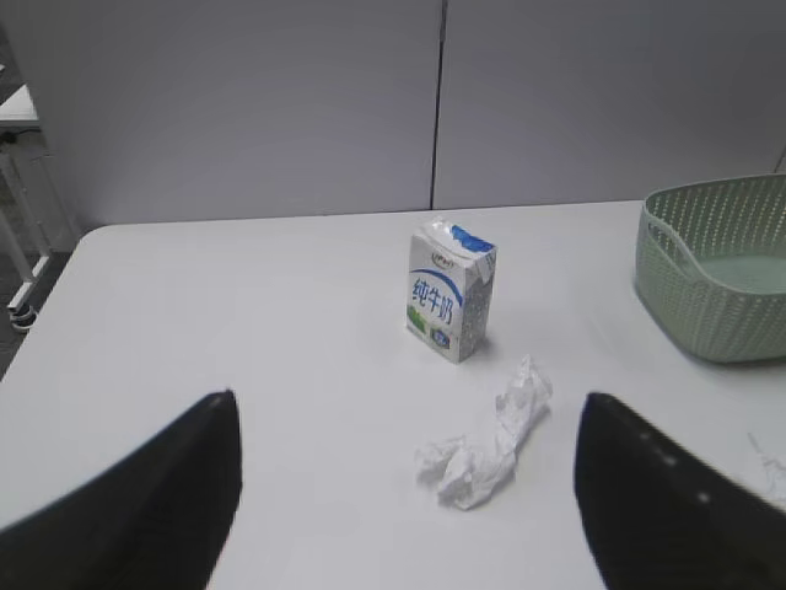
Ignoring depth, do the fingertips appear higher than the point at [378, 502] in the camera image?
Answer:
Yes.
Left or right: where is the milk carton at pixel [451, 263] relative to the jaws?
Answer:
For the milk carton at pixel [451, 263], it's right.
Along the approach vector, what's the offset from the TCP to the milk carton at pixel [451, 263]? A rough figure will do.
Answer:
0.33 m in the pointing direction.
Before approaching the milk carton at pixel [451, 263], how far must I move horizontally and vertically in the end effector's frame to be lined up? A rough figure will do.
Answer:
Go 0.04 m right and 0.08 m down.
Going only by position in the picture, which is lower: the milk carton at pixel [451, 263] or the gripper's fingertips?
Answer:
The gripper's fingertips are lower in the picture.
